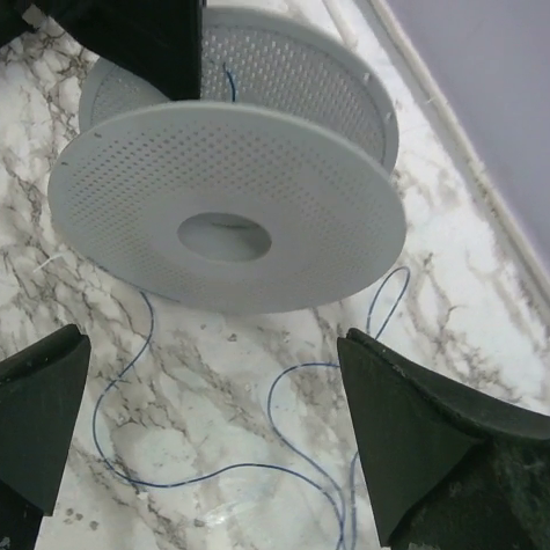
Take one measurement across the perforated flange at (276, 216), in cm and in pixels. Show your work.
Physical size ≈ 18.7 cm
Opposite edges: (53, 172), (402, 242)
Size in pixels = √((402 − 53)² + (242 − 172)²) = 356 px
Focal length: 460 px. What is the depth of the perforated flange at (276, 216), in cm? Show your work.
Depth = focal length × physical size ÷ size in pixels = 460 × 18.7 ÷ 356 = 24.2 cm
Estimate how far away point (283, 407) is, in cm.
36.0
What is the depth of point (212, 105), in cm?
17.9
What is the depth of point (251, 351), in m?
0.370
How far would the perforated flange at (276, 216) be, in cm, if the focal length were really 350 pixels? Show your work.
Depth = focal length × physical size ÷ size in pixels = 350 × 18.7 ÷ 356 = 18.4 cm
